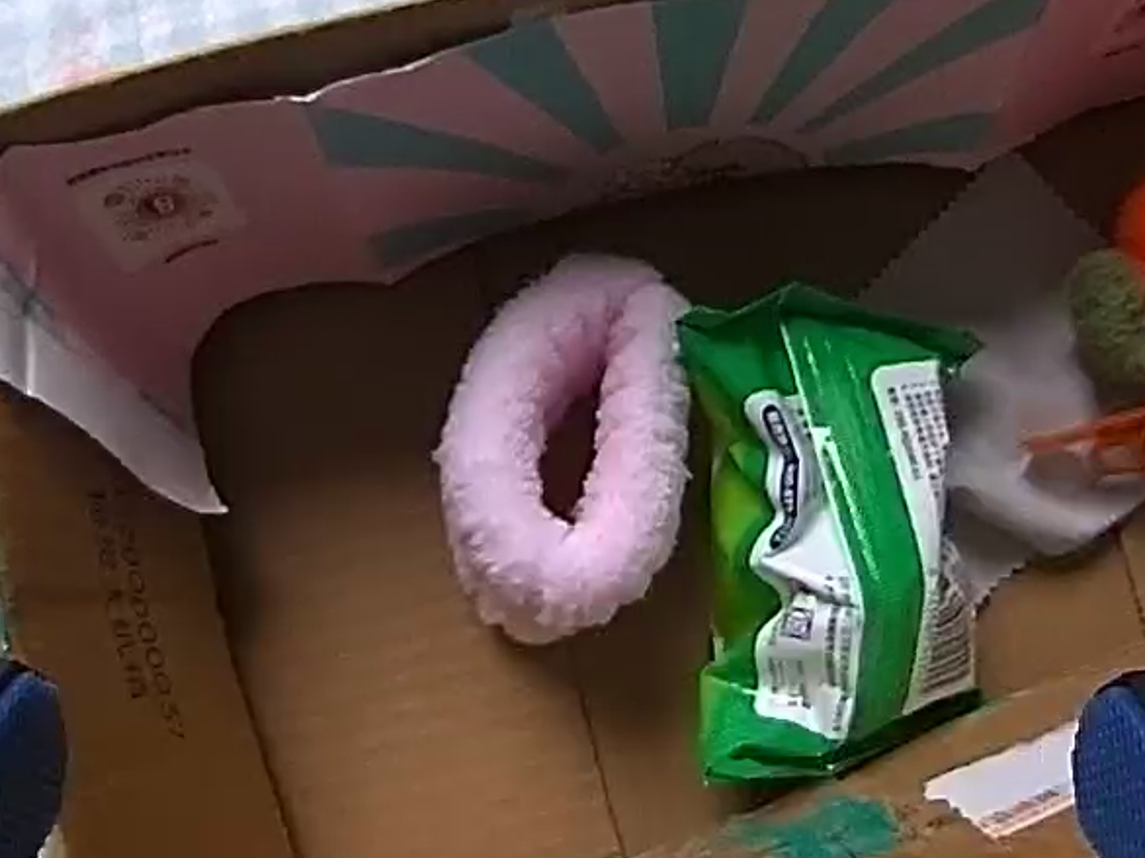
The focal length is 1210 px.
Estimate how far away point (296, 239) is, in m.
0.258
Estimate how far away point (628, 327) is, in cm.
24.4
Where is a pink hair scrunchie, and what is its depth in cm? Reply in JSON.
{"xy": [600, 323], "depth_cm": 24.4}
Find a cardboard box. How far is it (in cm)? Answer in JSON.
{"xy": [374, 843], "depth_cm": 25.3}
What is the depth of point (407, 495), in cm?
27.5
